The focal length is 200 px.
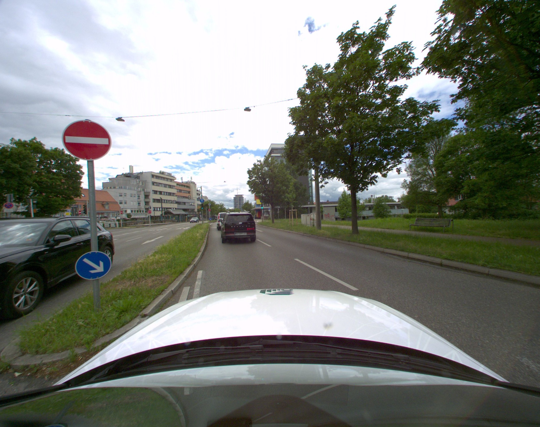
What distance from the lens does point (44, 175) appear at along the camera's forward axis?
23.8m

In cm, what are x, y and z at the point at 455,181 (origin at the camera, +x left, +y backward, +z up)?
(-2406, -2677, 401)

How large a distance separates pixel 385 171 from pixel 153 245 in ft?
47.3

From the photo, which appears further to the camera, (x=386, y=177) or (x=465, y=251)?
(x=386, y=177)

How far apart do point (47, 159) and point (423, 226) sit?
3923 cm

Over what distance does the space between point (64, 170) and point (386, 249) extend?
120 ft

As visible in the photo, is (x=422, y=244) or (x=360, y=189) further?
(x=360, y=189)

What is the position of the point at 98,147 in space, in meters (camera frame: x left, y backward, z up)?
(2.72, -3.13, 0.99)

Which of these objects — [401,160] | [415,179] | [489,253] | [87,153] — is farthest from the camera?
[415,179]

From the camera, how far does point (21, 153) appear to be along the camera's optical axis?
68.9 feet

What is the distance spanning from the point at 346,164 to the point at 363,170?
91cm

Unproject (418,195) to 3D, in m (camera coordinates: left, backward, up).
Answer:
(-27.69, -38.80, 3.23)

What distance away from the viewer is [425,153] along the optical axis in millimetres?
8809

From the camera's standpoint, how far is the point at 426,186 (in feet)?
139

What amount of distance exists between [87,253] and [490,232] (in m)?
16.1

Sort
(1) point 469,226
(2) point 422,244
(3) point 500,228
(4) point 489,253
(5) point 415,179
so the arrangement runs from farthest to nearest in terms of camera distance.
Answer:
(5) point 415,179 > (1) point 469,226 > (3) point 500,228 > (2) point 422,244 > (4) point 489,253

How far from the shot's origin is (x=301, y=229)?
1678cm

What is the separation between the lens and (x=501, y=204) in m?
24.7

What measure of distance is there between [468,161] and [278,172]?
20943 mm

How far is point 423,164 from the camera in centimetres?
3747

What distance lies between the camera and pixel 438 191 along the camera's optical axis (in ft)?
109

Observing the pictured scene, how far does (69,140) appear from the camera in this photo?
3.03 m

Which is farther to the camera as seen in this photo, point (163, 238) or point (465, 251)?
point (163, 238)
